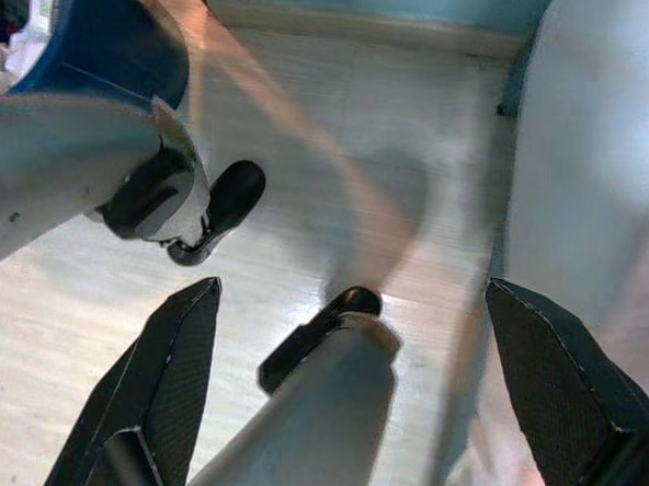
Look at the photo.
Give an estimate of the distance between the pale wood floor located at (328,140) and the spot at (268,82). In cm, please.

12.9 centimeters.

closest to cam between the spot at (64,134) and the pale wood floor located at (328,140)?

The spot at (64,134).

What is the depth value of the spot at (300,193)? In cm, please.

66.2 centimeters.

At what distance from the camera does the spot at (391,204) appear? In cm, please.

65.2 centimeters.

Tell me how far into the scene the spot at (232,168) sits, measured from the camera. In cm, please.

62.7 centimeters.

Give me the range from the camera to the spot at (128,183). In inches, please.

11.5 inches.

